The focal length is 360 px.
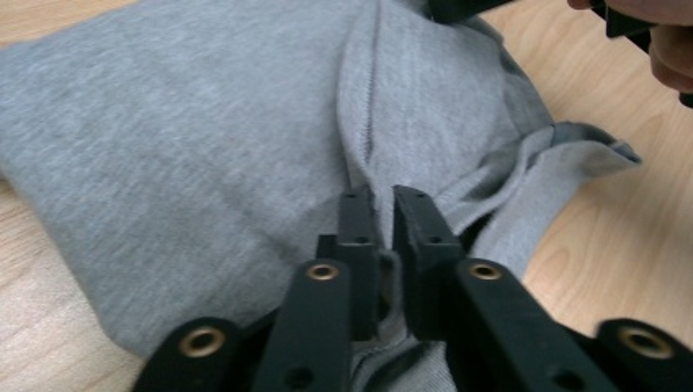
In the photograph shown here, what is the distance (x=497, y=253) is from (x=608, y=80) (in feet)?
0.80

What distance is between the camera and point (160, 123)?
9.4cm

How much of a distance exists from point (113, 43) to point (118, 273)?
0.07 m

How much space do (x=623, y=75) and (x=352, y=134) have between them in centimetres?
30.9

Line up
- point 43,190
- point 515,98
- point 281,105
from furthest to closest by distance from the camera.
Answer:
point 515,98 → point 281,105 → point 43,190

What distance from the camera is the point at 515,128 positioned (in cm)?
17.3

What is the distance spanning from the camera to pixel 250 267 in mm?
89

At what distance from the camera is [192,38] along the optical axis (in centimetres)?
11.6

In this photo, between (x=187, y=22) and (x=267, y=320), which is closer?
(x=267, y=320)

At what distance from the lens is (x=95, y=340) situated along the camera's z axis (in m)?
0.11

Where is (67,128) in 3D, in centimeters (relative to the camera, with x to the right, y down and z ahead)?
(-7.1, -1.7, 8.9)

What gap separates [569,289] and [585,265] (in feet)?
0.07

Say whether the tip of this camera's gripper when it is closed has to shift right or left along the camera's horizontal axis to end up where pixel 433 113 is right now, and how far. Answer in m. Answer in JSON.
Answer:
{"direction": "right", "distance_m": 0.026}

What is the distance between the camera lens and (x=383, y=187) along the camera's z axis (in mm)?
115

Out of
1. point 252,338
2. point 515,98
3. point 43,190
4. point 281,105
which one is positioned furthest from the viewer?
point 515,98

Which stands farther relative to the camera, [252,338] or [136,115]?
[136,115]

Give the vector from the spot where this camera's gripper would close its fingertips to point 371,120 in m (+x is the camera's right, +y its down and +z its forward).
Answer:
(-0.001, -0.033, 0.007)

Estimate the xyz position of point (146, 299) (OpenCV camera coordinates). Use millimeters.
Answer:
(-47, 24, 82)

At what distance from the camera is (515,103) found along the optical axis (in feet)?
0.58

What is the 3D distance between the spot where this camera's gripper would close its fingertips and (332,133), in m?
0.03

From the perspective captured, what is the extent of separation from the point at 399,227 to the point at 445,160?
0.06m

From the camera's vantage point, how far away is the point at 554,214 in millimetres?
180

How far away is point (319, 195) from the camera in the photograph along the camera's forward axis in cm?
10.2

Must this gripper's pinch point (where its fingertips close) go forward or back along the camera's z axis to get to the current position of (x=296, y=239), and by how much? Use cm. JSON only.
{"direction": "back", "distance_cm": 1.9}

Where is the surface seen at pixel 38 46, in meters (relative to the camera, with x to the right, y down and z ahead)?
(-0.084, -0.041, 0.097)
